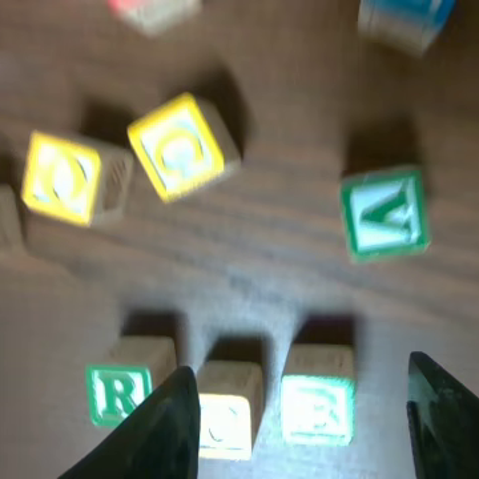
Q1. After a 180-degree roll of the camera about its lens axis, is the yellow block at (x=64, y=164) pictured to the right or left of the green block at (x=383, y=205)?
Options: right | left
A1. right

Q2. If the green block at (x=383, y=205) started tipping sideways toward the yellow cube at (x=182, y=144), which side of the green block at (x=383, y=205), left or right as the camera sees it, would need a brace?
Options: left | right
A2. left

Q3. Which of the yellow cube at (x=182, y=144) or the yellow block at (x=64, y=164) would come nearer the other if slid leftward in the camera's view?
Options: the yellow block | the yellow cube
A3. the yellow cube

